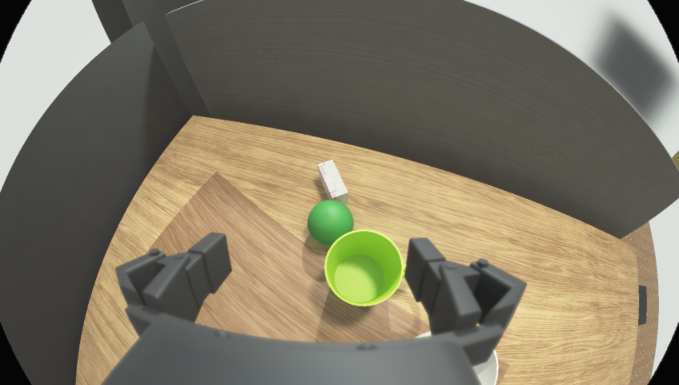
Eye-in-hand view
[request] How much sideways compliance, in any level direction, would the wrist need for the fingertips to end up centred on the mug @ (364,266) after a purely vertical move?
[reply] roughly 4.2 centimetres
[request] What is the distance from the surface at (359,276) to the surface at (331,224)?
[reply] roughly 9.0 centimetres
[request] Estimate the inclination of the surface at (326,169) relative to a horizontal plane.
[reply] roughly 1 degree
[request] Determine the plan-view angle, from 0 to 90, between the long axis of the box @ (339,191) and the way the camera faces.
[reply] roughly 20 degrees
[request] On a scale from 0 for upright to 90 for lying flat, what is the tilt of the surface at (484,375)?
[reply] roughly 5 degrees
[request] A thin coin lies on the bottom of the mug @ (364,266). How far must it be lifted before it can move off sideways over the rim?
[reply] roughly 8.6 centimetres
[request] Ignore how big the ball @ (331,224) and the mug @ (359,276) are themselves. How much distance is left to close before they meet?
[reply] roughly 1.2 centimetres
